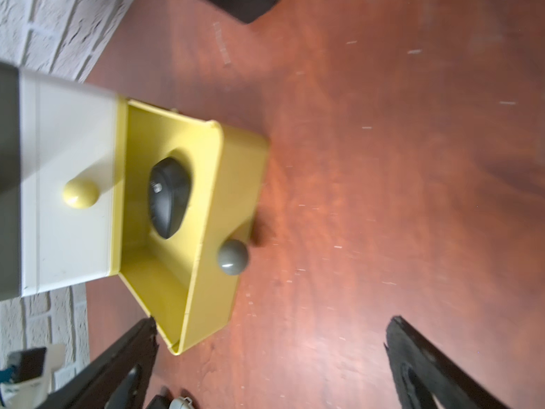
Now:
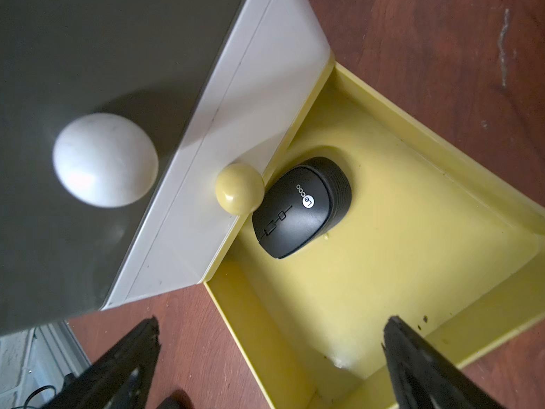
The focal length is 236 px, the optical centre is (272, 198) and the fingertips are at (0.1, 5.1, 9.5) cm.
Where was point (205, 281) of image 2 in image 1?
[116, 271]
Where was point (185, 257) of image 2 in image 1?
[80, 250]
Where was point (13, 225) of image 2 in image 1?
out of view
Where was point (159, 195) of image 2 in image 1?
[24, 211]
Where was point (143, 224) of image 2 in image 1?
[23, 231]
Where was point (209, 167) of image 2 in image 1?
[54, 187]
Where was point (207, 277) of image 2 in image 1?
[114, 267]
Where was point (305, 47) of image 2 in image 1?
[89, 104]
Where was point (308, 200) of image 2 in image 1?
[158, 186]
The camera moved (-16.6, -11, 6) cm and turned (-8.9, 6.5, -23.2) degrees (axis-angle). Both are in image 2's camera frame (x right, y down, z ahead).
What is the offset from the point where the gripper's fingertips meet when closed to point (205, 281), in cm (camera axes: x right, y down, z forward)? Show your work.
Match in image 1: (116, 271)
Lens distortion: small
With the camera's turn undone = (116, 271) rotated by (8.9, -6.5, 23.2) degrees = (67, 161)
Shift in x = 67 − 205 = -138 px
Pixels from centre = 67 − 272 = -205 px
Depth = (focal length × move right − pixels from centre × move ahead) / shift = (236 × (-16.6) − (-205) × 6) / (-138) = (-3917.6 − (-1230)) / (-138) = -2687.6 / (-138) = 19.5 cm
Right of the camera ≈ -5.6 cm
Down from the camera ≈ 6.4 cm
From the fingertips = (right, down, depth) − fingertips = (-5.6, 6.4, 19.5) − (0.1, 5.1, 9.5) = (-5.7, 1.3, 10.0) cm
If I closed now, would that point be between the fingertips? no
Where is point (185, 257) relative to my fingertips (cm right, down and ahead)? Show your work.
Match in image 1: (80, 250)
Lens distortion: small
With the camera's turn undone = (80, 250) rotated by (8.9, -6.5, 23.2) degrees = (32, 123)
Shift in x = 32 − 185 = -153 px
Pixels from centre = 32 − 272 = -240 px
Depth = (focal length × move right − pixels from centre × move ahead) / shift = (236 × (-16.6) − (-240) × 6) / (-153) = (-3917.6 − (-1440)) / (-153) = -2477.6 / (-153) = 16.2 cm
Right of the camera ≈ -6.0 cm
Down from the camera ≈ 3.8 cm
From the fingertips = (right, down, depth) − fingertips = (-6.0, 3.8, 16.2) − (0.1, 5.1, 9.5) = (-6.1, -1.3, 6.7) cm
If I closed now, would that point be between the fingertips? no
